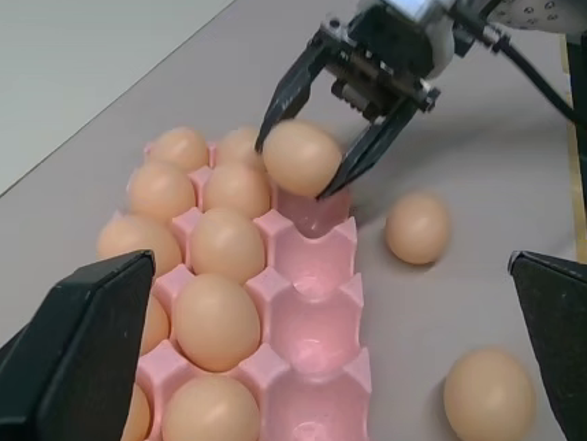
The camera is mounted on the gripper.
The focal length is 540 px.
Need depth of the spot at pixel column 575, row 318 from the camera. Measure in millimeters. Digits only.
83

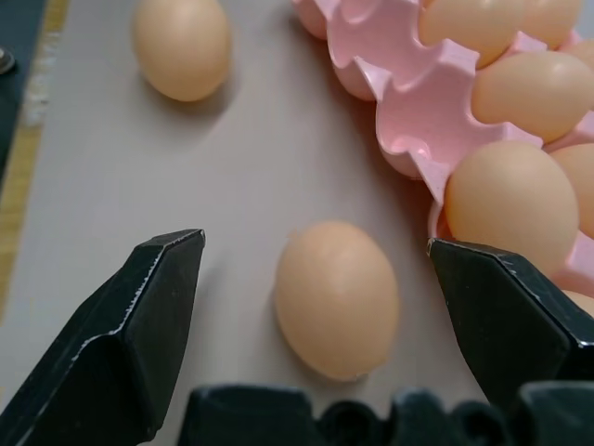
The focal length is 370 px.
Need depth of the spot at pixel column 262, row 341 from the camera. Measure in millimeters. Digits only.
122

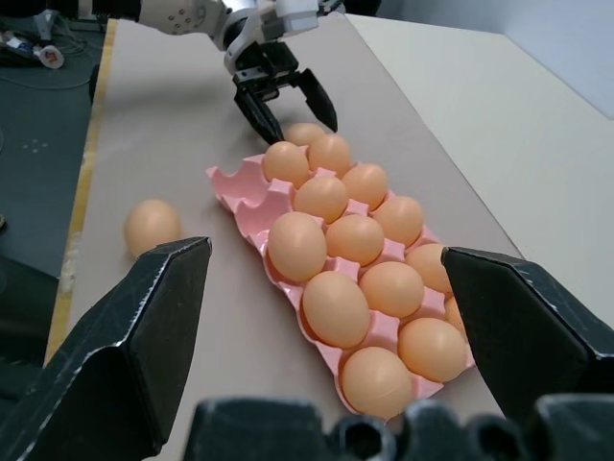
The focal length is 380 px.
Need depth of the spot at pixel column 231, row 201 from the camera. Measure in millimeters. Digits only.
293

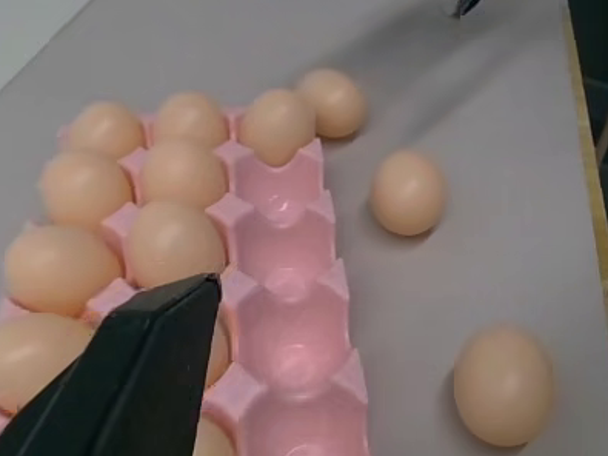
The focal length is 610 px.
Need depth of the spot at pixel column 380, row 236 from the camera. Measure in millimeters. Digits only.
307

